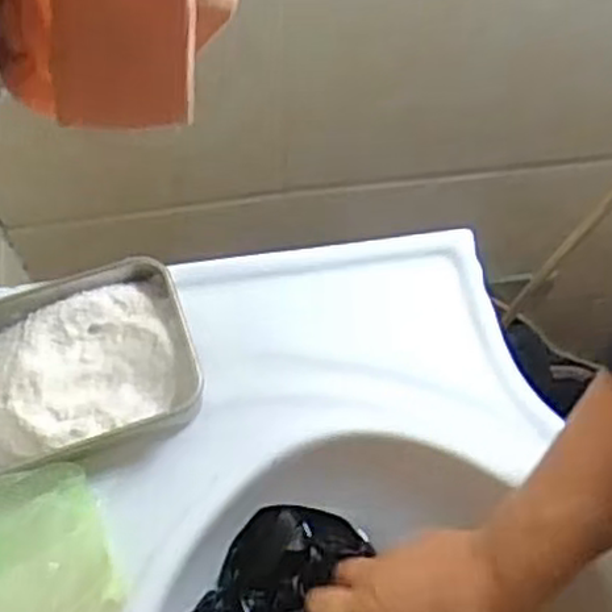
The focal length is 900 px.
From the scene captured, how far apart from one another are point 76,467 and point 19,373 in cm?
6.4

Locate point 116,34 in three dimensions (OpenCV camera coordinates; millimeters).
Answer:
(-39, -56, 186)

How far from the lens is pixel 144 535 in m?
0.496

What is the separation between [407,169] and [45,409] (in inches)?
15.94

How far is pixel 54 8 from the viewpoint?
18.5 centimetres

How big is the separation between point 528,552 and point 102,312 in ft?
0.883

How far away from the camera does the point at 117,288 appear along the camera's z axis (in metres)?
0.526

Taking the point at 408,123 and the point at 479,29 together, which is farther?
the point at 408,123

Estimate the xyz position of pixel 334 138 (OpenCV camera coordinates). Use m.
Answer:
(0.023, -0.136, 0.739)

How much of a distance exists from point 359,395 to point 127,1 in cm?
37.1

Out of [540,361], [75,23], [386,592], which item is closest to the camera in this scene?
[75,23]

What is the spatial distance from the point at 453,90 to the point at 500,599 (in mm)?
425

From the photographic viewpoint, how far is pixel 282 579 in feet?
1.729

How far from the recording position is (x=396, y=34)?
63.6cm

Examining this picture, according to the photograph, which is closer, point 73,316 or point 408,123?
point 73,316

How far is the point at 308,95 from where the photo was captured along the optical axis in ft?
2.250

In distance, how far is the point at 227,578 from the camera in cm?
53.7

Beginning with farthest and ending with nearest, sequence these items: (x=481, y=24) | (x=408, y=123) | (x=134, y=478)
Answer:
(x=408, y=123)
(x=481, y=24)
(x=134, y=478)

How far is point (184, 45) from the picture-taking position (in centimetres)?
18.9

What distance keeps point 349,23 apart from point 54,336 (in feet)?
0.951

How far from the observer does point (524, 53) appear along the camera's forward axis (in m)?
0.678

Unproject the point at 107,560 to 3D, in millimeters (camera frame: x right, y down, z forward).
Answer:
(-106, 136, 478)

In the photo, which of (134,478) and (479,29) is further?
(479,29)
